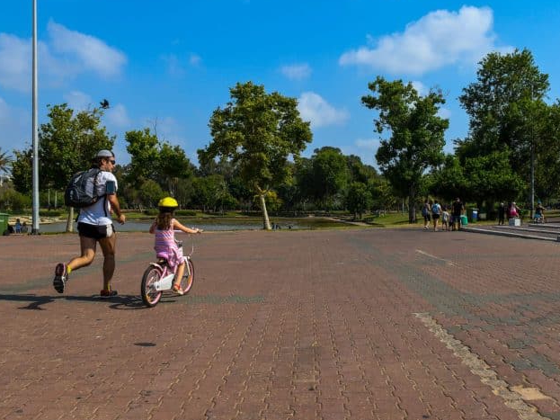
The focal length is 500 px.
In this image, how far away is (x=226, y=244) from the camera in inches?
784

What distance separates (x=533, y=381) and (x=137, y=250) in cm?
1482

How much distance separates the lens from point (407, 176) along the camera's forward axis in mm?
43834

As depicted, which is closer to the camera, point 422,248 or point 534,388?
point 534,388

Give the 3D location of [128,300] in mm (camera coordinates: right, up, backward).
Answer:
(-2190, -1311, -7255)

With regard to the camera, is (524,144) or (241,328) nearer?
(241,328)

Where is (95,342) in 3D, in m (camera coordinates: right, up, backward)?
(-1.85, -1.33, -5.06)

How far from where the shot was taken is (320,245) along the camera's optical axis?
60.1ft

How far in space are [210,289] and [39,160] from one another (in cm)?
2643

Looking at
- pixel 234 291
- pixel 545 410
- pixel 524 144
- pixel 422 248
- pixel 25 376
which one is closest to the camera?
pixel 545 410

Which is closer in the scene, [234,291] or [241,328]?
[241,328]

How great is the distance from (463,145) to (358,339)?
5464 centimetres

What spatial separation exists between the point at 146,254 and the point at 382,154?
111ft

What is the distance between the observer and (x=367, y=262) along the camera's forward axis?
39.6ft

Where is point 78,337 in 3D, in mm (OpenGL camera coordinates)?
(-2095, -1330, -5244)

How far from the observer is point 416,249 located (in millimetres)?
15145

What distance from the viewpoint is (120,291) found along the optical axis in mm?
8098

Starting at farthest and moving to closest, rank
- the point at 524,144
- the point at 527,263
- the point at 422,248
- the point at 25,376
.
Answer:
the point at 524,144 → the point at 422,248 → the point at 527,263 → the point at 25,376

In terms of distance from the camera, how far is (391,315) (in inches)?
239

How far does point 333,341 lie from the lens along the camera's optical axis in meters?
4.97

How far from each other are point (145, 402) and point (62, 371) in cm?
110

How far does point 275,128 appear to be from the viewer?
37.1m

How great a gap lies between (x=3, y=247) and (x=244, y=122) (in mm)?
21929
